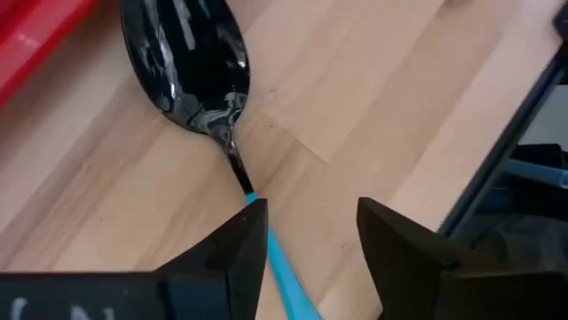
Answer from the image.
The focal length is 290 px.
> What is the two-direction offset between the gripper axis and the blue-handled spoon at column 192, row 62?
Left 4.3 centimetres / up 5.4 centimetres.
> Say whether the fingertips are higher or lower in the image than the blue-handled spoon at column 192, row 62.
Lower.
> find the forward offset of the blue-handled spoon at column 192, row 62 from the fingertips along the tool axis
Approximately 0.8 centimetres.
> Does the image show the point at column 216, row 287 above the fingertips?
No.
